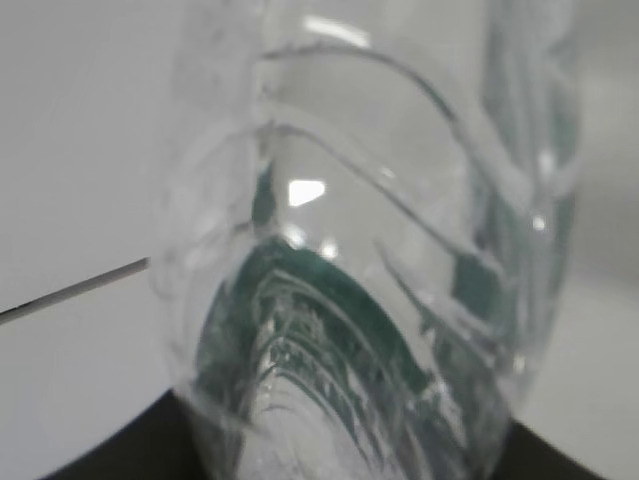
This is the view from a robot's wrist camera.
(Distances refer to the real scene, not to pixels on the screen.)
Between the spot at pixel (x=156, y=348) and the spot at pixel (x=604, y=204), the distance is 30.5cm.
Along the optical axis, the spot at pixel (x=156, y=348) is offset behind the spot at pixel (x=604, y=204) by 14.2cm.
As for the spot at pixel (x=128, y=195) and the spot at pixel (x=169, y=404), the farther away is the spot at pixel (x=128, y=195).
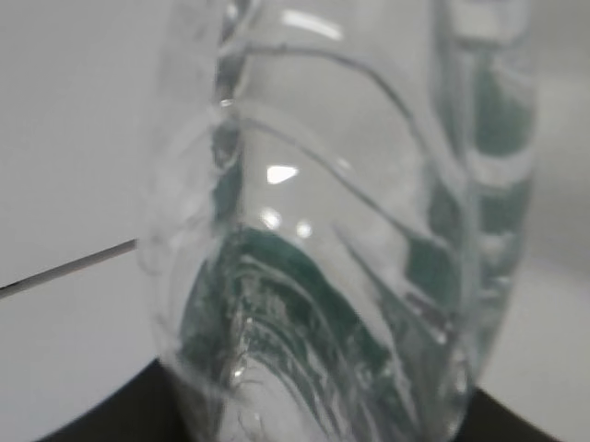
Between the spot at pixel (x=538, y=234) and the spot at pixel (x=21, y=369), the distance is 35.0cm.
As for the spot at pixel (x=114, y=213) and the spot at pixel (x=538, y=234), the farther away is the spot at pixel (x=114, y=213).
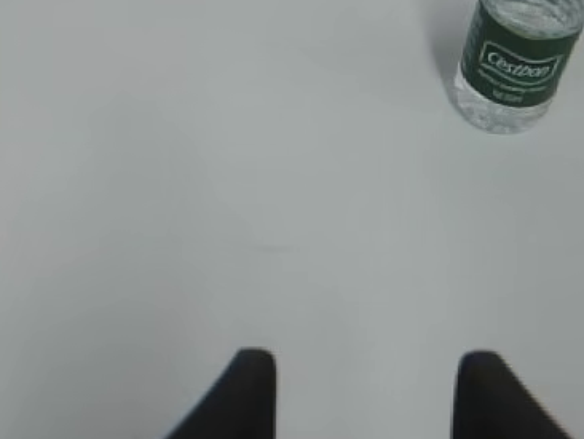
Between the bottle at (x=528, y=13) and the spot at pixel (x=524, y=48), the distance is 1.8cm.
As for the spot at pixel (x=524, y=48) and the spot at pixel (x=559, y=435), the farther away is the spot at pixel (x=524, y=48).
